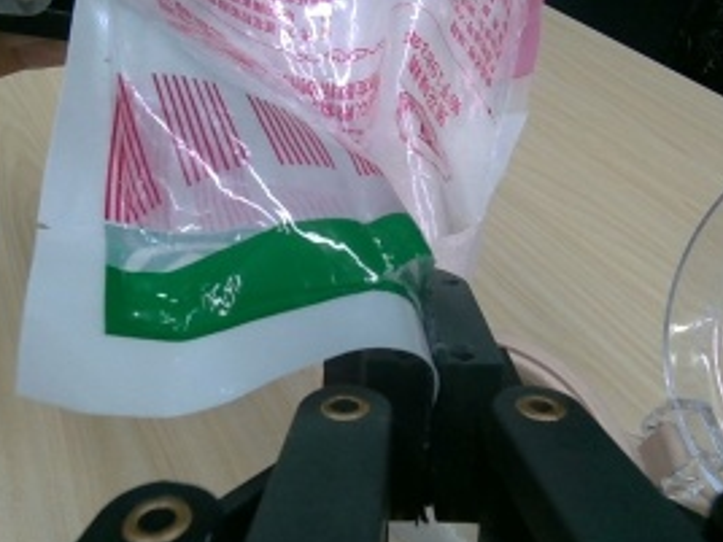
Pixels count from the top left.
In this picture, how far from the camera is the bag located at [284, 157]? Maybe 9.6 centimeters.
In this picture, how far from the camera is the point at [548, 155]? Maybe 41.3 centimeters.
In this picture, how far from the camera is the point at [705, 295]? Maybe 14.1 centimeters.
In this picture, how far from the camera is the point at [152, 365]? Maybe 8.4 centimeters.
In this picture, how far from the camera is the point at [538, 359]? Maybe 28.0 centimeters.
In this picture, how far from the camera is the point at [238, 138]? Maybe 9.5 centimeters.
